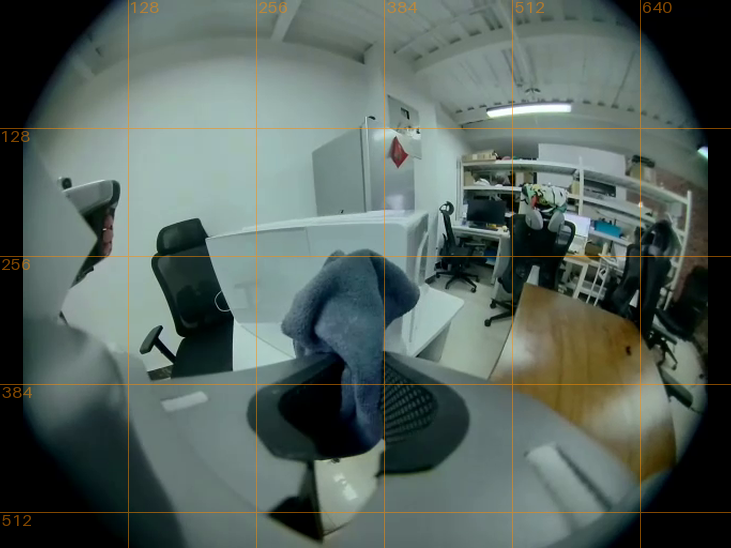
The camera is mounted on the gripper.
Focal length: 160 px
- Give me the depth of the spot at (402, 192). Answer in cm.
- 97.8 centimetres
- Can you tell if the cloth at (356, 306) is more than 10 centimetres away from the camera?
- no
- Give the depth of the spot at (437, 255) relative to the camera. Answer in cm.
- 240.2 centimetres
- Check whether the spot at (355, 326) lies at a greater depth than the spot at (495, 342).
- no
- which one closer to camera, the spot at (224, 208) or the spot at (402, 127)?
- the spot at (224, 208)
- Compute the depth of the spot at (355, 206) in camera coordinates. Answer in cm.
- 88.8 centimetres
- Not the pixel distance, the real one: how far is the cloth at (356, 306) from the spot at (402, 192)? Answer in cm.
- 107.1 centimetres
